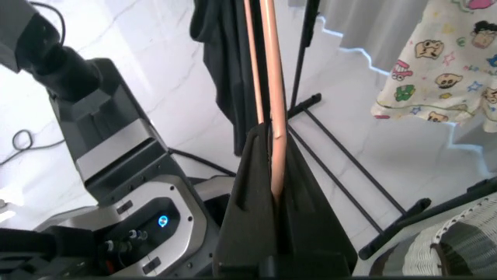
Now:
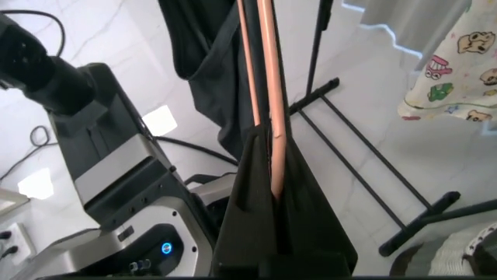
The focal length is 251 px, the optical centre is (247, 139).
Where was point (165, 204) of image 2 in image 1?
[163, 181]
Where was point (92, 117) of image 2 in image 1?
[96, 104]
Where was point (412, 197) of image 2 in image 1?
[389, 204]
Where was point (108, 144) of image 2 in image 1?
[110, 127]
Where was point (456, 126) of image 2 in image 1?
[425, 139]
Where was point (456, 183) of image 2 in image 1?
[427, 191]
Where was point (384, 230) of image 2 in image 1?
[363, 234]
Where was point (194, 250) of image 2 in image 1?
[190, 219]
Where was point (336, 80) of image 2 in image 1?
[318, 95]
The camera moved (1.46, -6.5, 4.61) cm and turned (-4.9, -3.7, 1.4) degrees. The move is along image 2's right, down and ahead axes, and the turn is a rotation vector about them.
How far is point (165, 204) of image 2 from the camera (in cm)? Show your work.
Same point in image 1: (163, 181)
Lens distortion: small
Without the rotation = (163, 181) rotated by (4.9, 3.7, -1.4) degrees = (182, 160)
Shift in y = 160 - 204 = -44 px
Pixels from centre = 160 - 139 = 21 px
Depth = (focal length × move down - pixels from centre × move ahead) / shift = (251 × (-6.5) - 21 × 4.61) / (-44) = (-1631.5 - 96.81) / (-44) = -1728.31 / (-44) = 39.3 cm
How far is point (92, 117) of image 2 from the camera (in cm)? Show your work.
Same point in image 1: (96, 104)
Lens distortion: small
Without the rotation = (96, 104) rotated by (4.9, 3.7, -1.4) degrees = (114, 87)
Shift in y = 87 - 117 = -30 px
Pixels from centre = 87 - 139 = -52 px
Depth = (focal length × move down - pixels from centre × move ahead) / shift = (251 × (-6.5) - (-52) × 4.61) / (-30) = (-1631.5 - (-239.72)) / (-30) = -1391.78 / (-30) = 46.4 cm
